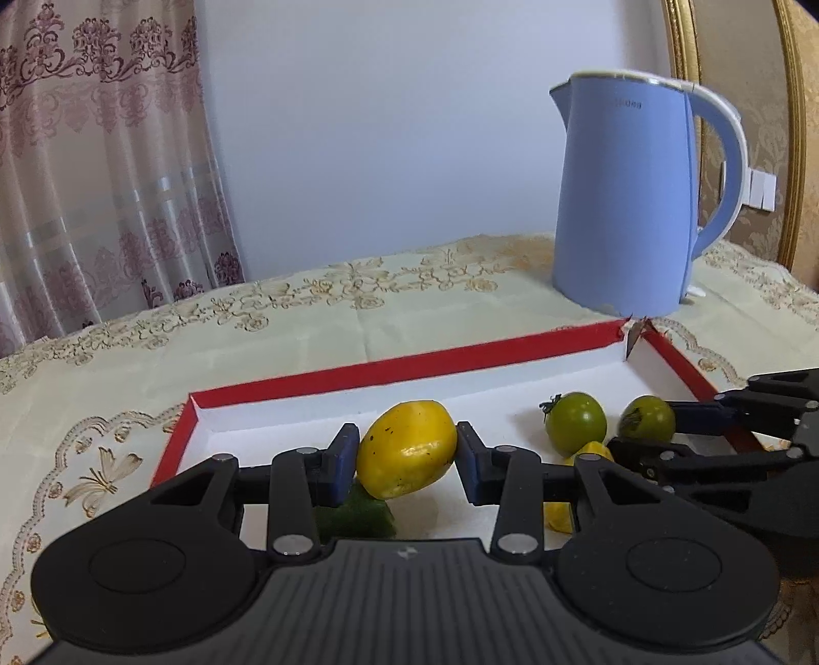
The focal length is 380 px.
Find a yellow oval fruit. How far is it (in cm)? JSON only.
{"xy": [408, 448], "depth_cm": 12.9}
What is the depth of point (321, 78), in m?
0.819
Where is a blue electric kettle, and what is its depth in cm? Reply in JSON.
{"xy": [629, 239], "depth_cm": 29.7}
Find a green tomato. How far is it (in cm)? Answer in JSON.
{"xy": [576, 419], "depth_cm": 18.4}
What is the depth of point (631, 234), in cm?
29.4
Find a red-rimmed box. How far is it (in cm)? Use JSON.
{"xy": [496, 384], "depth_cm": 24.9}
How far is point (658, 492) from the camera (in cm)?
7.0
